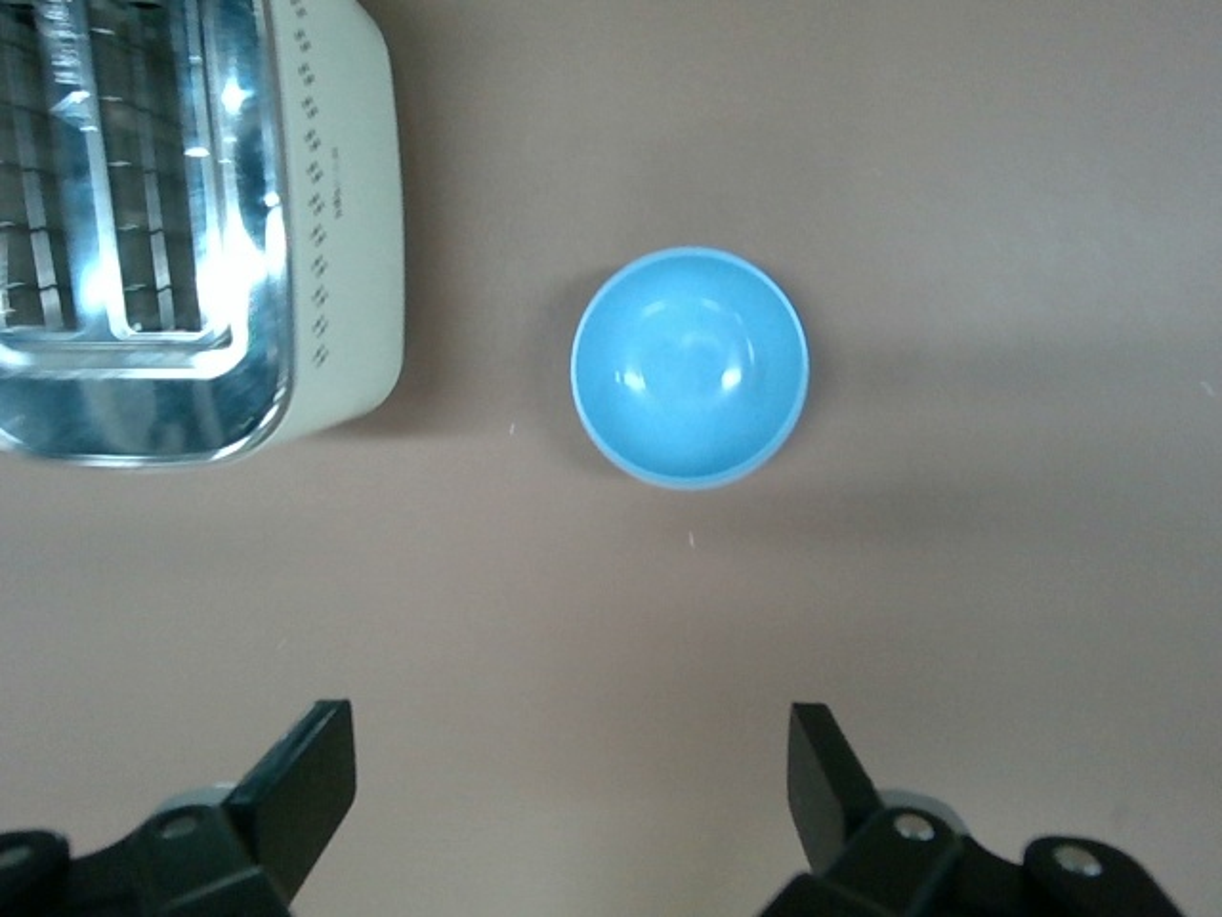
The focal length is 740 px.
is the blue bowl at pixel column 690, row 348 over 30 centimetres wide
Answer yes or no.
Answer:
No
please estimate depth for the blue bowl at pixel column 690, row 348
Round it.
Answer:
Approximately 45 centimetres
